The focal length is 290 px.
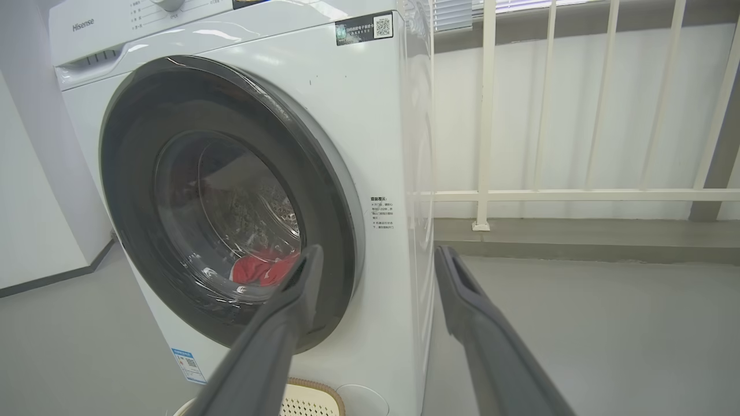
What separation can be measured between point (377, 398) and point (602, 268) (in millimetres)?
1036

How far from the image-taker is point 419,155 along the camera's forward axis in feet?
1.643

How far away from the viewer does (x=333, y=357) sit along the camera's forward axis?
539 millimetres

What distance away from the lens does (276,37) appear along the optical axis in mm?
348

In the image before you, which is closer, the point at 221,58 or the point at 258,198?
the point at 221,58

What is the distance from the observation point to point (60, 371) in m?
0.855

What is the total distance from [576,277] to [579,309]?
8.14 inches

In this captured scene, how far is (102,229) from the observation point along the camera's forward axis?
1831 millimetres

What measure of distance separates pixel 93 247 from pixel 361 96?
7.010 ft

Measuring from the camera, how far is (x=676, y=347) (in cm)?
69.5

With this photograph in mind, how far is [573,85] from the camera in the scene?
1104 millimetres

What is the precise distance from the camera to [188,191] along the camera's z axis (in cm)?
56.0

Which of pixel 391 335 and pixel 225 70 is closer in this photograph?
pixel 225 70

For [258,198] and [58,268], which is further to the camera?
[58,268]

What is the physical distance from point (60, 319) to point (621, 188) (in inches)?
96.07

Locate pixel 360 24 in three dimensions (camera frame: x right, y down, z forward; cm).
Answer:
(-0.9, -23.5, 31.8)

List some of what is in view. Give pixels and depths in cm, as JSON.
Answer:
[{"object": "white railing", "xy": [578, 193], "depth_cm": 118.4}]

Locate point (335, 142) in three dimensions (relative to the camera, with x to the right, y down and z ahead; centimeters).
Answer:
(-4.4, -11.7, 37.6)
